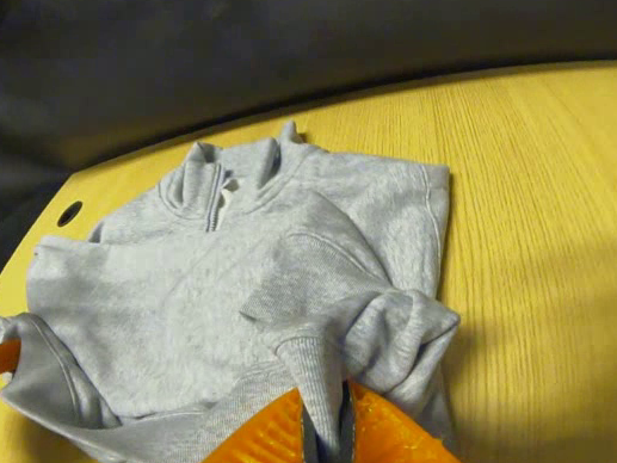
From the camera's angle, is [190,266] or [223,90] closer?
[190,266]

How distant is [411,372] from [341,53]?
0.37 m

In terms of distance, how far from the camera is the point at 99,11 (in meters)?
0.33

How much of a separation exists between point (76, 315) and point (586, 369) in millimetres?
375

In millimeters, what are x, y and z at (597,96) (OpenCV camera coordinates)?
(294, -159, 287)

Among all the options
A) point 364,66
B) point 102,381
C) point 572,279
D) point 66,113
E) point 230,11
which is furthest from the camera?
point 66,113

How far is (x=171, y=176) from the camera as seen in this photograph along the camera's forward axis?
39.8 cm

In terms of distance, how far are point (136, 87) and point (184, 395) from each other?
1.387 feet

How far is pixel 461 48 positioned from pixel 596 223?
26.3 cm

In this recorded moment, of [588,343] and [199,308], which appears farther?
[199,308]

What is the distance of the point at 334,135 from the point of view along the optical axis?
389 mm

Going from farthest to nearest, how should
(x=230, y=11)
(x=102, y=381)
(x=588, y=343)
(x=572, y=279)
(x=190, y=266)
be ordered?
(x=230, y=11) > (x=190, y=266) > (x=102, y=381) > (x=572, y=279) > (x=588, y=343)

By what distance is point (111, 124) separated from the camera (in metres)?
0.49

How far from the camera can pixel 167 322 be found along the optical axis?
0.27 m

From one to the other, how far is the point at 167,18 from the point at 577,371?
508 mm

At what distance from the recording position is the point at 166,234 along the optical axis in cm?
34.6

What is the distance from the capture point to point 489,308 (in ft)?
0.67

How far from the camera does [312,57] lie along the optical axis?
0.38 meters

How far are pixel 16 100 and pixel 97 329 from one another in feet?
1.48

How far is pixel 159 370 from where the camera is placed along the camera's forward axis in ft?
0.77

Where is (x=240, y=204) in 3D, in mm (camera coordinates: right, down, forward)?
(-59, -26, 328)

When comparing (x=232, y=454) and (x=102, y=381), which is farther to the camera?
(x=102, y=381)

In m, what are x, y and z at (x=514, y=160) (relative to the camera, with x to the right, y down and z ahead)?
(0.167, -0.066, 0.275)
